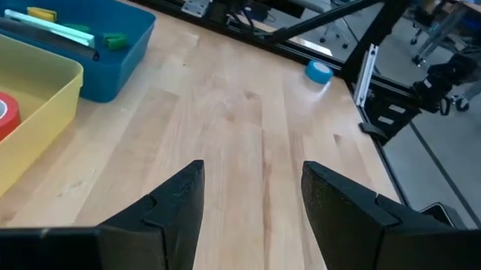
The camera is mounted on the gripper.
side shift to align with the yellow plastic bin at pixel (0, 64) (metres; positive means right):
-0.275
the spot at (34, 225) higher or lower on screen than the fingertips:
lower
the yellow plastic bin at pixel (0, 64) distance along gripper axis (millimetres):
222
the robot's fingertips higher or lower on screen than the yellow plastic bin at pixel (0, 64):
lower
